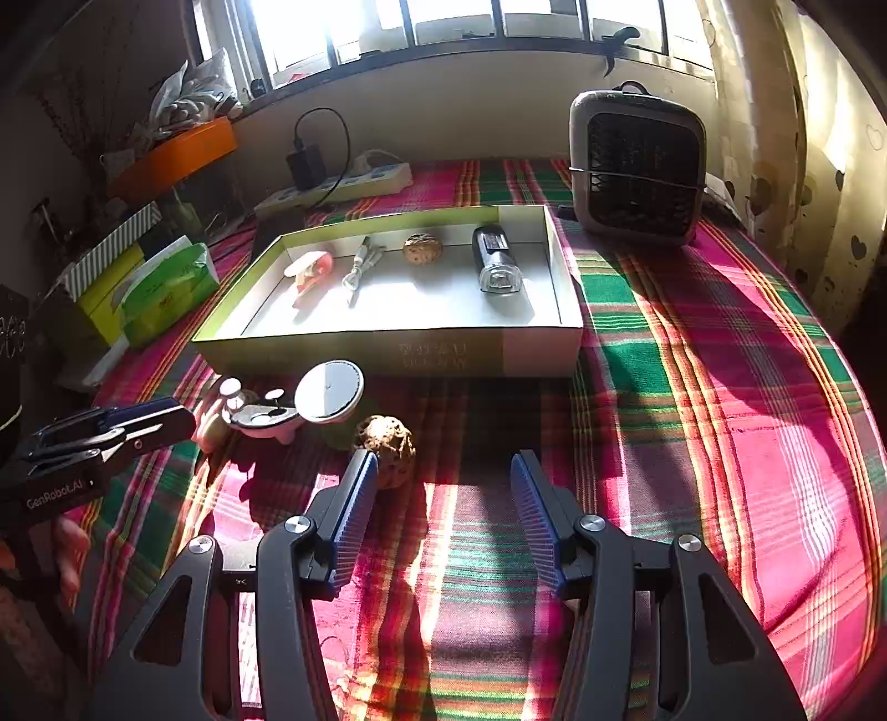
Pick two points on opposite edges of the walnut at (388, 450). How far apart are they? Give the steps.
Actual size ≈ 3.2 cm
Edges: (368, 417), (407, 480)
Size in the image = sqrt((407 - 368)^2 + (480 - 417)^2) = 74 px
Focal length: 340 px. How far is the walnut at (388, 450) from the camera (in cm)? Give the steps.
Depth = focal length * actual size / size in the image = 340 * 3.2 / 74 = 14.7 cm
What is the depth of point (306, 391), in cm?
15.1
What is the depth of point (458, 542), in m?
0.126
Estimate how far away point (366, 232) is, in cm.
27.5
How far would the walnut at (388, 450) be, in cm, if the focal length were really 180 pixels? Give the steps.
Depth = focal length * actual size / size in the image = 180 * 3.2 / 74 = 7.8 cm
